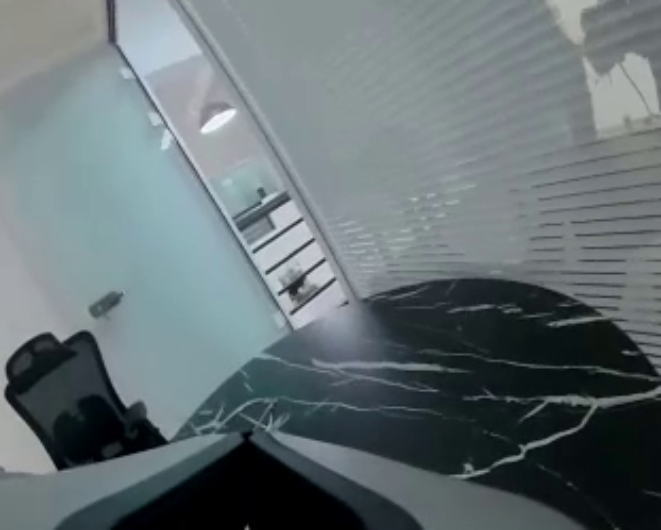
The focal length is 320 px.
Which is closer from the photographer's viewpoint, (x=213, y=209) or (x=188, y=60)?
(x=213, y=209)

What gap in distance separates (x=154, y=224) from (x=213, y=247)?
37.1 centimetres

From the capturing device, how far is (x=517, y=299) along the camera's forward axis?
0.518 m

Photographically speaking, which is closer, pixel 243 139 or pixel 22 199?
pixel 22 199

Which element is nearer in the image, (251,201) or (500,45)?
(500,45)

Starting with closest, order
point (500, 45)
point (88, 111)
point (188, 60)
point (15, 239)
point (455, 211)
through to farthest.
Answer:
1. point (500, 45)
2. point (455, 211)
3. point (15, 239)
4. point (88, 111)
5. point (188, 60)

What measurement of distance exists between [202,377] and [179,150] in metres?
1.361

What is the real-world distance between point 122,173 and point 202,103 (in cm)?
89.6

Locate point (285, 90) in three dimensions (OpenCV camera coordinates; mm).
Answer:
(-101, -458, 778)

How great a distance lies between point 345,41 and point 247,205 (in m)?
1.724

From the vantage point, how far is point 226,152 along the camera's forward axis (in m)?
2.107

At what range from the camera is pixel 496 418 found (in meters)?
0.353

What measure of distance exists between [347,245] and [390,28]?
1.995 feet

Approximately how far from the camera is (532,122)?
17.43 inches

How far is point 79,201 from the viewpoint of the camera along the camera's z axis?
135.1 centimetres

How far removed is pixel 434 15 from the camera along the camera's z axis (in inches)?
17.38

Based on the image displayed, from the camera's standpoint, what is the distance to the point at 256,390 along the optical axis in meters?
0.641

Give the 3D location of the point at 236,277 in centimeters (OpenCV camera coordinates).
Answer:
(-55.4, 7.6, 184.4)

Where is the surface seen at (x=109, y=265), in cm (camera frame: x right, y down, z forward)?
(-116.6, -0.7, 143.3)

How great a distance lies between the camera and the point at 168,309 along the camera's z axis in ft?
5.252

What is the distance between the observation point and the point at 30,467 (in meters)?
1.081

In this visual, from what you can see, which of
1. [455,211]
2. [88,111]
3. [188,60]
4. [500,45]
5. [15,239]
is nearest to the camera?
[500,45]

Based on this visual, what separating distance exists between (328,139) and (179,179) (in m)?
1.247
